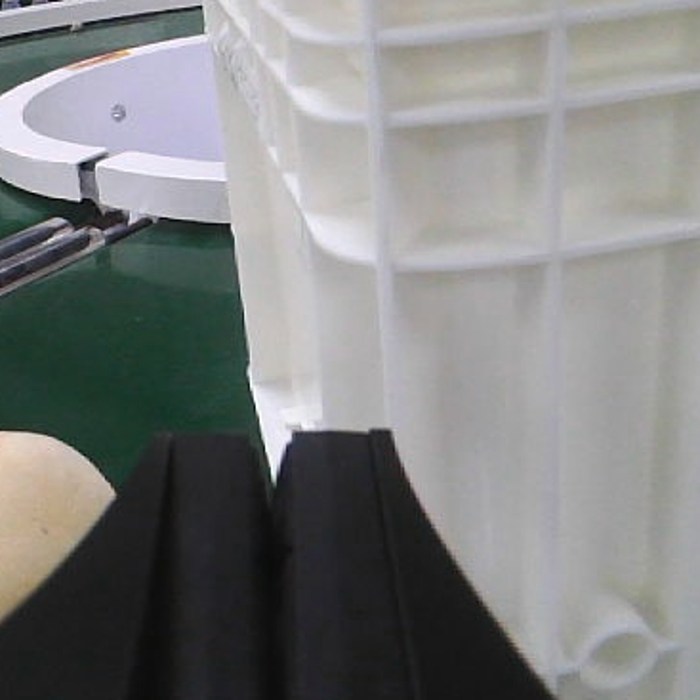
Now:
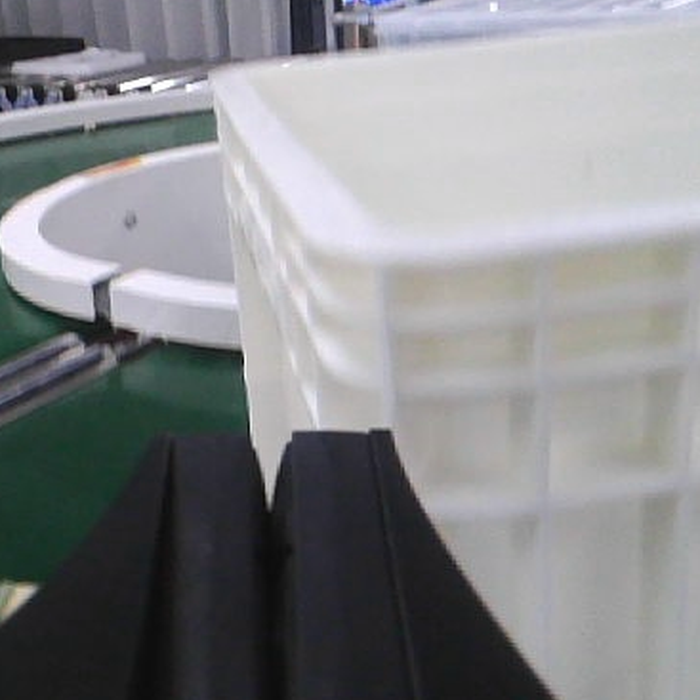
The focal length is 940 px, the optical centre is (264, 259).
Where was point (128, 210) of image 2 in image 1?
[116, 104]
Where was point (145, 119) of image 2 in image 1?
[133, 17]
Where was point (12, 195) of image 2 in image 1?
out of view
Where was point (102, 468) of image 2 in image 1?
[91, 338]
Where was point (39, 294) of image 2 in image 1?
[23, 179]
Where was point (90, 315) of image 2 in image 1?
[77, 198]
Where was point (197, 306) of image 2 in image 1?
[186, 181]
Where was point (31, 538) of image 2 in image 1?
[19, 404]
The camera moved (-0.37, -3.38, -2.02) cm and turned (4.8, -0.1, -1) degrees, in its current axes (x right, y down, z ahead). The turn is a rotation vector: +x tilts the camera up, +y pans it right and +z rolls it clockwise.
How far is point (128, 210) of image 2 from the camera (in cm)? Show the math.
Match in image 1: (116, 104)
Lens distortion: small
With the camera's turn undone = (116, 104) rotated by (-4.8, 0.1, 1) degrees = (121, 181)
Disparity in y = 181 - 210 = -29 px
Pixels from centre = 181 - 259 = -78 px
Depth = (focal length × move down - pixels from centre × move ahead) / disparity = (940 × (-3.38) - (-78) × (-2.02)) / (-29) = (-3177.2 - 157.56) / (-29) = -3334.76 / (-29) = 115.0 cm
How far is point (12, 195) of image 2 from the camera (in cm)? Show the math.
Match in image 1: out of view, so can't triangulate
Estimated depth ≈ 122.4 cm
